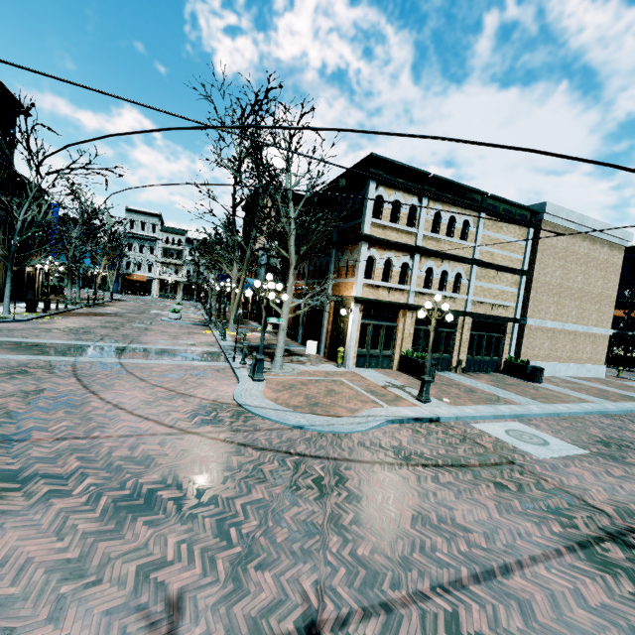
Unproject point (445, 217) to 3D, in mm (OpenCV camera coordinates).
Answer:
(6576, -5104, 16250)

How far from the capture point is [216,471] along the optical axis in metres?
5.54

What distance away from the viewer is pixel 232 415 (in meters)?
8.09

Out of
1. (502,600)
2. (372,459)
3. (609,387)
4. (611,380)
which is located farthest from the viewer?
(611,380)

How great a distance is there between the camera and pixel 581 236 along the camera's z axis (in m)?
20.7

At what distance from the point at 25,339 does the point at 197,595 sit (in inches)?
588

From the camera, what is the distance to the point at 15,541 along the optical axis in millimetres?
3664

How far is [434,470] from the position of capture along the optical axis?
6469mm

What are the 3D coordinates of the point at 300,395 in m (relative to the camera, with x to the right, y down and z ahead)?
(-0.55, 2.48, 10.11)

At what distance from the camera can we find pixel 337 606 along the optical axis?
11.0 feet

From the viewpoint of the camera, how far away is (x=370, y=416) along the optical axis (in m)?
8.89

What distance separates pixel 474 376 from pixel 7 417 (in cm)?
1819

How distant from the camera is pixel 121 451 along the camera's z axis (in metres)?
5.78

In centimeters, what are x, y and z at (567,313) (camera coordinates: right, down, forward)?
(1643, -29, 2091)

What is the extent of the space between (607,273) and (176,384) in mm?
28079

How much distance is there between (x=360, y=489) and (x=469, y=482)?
7.62ft

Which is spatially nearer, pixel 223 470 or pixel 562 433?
pixel 223 470

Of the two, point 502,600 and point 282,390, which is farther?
point 282,390

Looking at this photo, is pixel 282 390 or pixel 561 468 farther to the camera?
pixel 282 390

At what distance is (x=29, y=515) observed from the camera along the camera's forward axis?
4.06m

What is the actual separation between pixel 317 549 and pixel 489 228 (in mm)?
18198

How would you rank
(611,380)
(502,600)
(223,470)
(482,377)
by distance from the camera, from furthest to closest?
(611,380) > (482,377) > (223,470) > (502,600)

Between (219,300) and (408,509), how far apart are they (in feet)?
96.3
